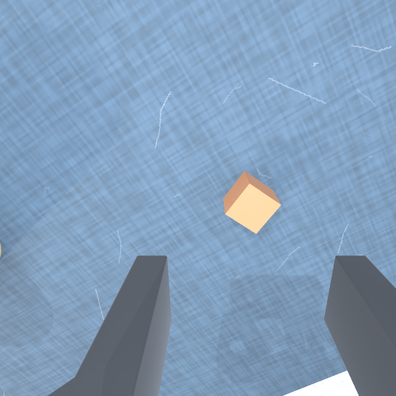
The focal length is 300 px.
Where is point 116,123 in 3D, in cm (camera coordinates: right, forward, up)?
(-5.4, 20.4, 5.0)

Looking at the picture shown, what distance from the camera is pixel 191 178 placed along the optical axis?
0.218 metres

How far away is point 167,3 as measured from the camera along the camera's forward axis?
0.579 ft

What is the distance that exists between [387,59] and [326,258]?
0.489ft

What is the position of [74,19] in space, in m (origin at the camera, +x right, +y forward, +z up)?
(-0.072, 0.181, 0.105)

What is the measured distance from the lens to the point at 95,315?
270mm

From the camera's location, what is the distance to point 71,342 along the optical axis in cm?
28.4

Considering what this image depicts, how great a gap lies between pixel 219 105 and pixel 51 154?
120 mm

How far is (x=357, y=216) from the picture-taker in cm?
22.7

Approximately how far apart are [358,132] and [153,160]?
0.143 metres

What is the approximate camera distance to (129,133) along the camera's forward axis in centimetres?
20.7

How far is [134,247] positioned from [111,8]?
0.162m

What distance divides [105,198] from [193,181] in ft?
0.217

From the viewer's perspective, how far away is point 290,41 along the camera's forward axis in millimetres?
182

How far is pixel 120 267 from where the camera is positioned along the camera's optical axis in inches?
9.83

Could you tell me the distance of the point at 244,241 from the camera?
238 mm

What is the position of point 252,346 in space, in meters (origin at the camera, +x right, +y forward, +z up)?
(0.052, 0.283, -0.140)
